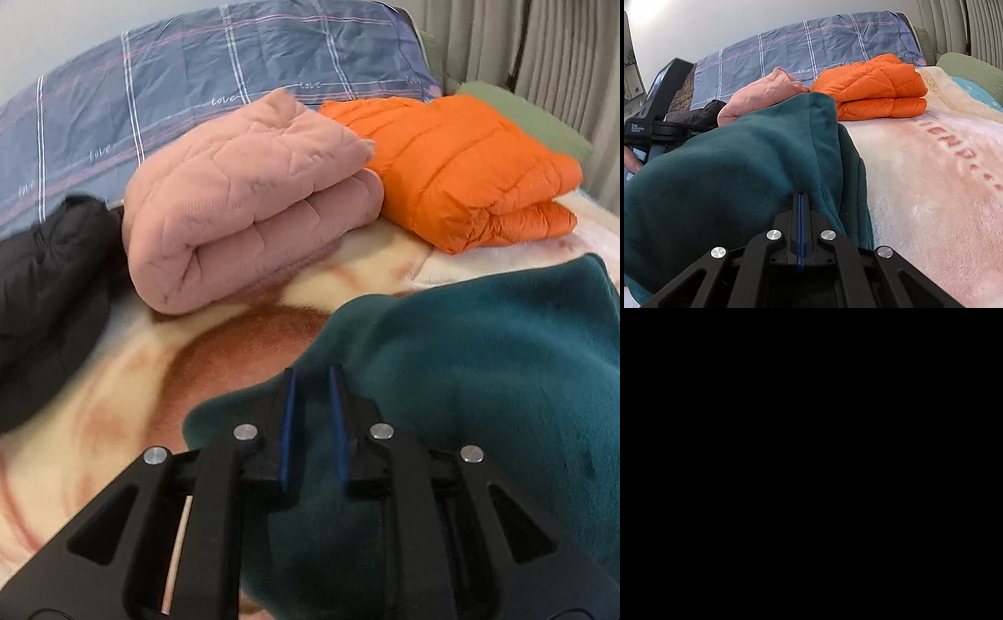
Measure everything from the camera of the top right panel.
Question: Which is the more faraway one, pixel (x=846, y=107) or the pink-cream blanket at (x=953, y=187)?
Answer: My answer is pixel (x=846, y=107).

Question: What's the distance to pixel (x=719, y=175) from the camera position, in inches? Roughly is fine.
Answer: 4 in.

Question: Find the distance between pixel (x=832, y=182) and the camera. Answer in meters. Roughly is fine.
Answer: About 0.15 m.

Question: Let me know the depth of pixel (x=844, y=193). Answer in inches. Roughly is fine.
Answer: 6 in.

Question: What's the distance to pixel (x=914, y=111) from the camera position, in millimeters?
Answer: It's 301 mm away.

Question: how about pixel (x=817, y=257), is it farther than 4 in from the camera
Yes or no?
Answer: No

